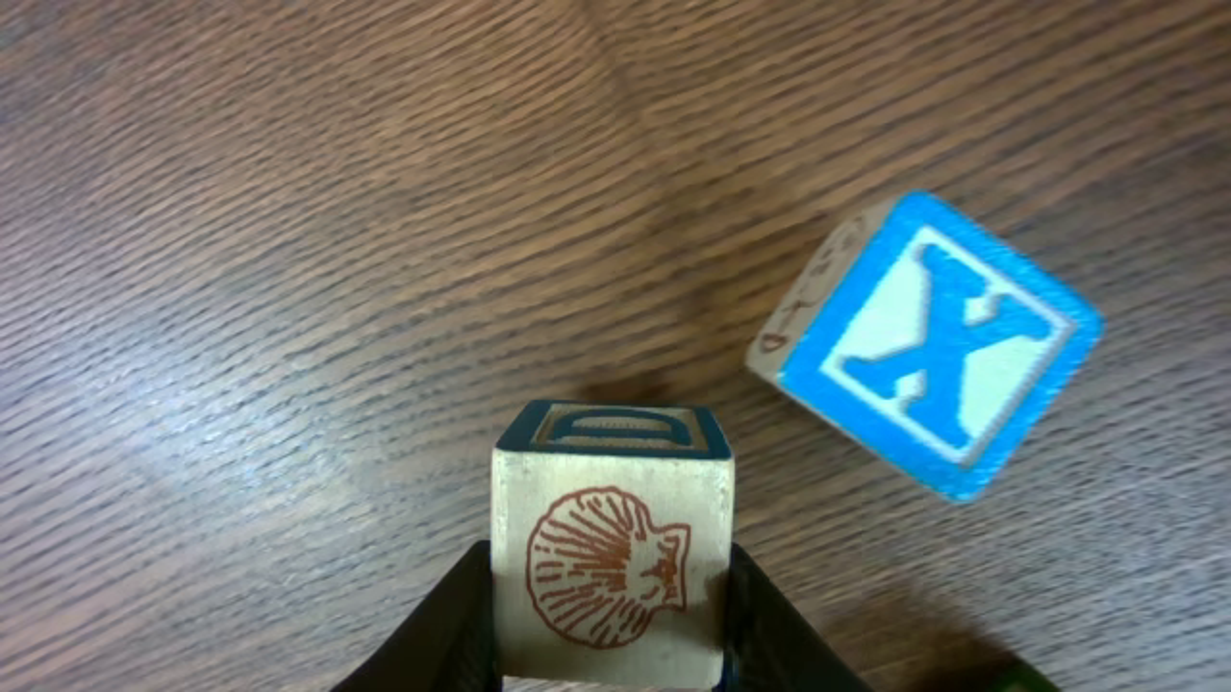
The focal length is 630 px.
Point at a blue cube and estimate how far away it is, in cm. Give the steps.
Pixel: (926, 339)
Edges: (858, 440), (994, 239)
Size in pixels = sqrt((994 - 858)^2 + (440 - 239)^2) = 243 px
Real size ≈ 2.9 cm
Distance from the camera = focal length * real size / size in pixels = 630 * 2.9 / 243 = 7.5 cm
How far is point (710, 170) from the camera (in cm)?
10.8
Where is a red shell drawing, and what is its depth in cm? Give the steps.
Pixel: (604, 558)
Edges: (527, 568), (683, 568)
Size in pixels = 683 - 527 = 156 px
Real size ≈ 1.9 cm
Distance from the camera = focal length * real size / size in pixels = 630 * 1.9 / 156 = 7.7 cm
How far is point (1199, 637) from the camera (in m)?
0.106
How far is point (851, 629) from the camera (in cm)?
11.0
